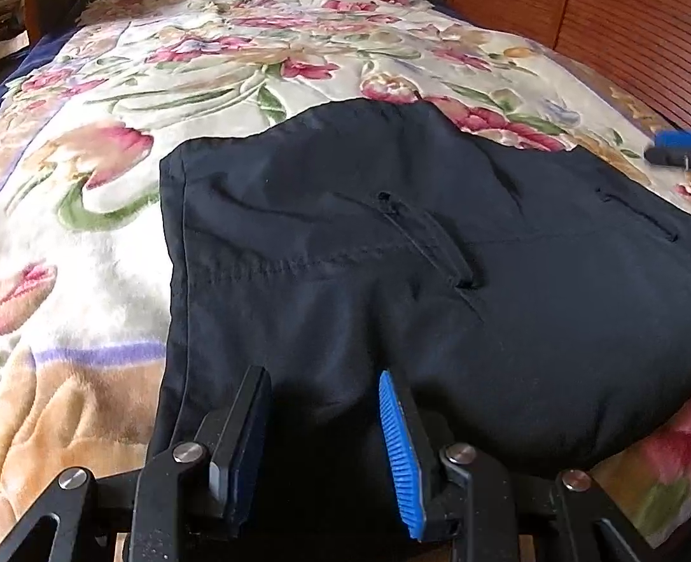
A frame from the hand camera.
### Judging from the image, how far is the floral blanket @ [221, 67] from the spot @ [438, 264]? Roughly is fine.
I get 502 mm.

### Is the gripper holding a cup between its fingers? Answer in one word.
No

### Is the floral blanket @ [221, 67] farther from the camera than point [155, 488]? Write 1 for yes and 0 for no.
1

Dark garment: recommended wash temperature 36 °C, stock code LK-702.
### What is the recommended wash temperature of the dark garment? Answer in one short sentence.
Its recommended wash temperature is 36 °C.

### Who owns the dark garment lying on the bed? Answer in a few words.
Can't tell from the photo.

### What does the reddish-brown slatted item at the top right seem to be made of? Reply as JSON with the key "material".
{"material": "wood"}

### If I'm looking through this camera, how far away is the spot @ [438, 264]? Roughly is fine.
About 188 mm from the camera.

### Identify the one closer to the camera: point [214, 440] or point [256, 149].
Point [214, 440] is closest.

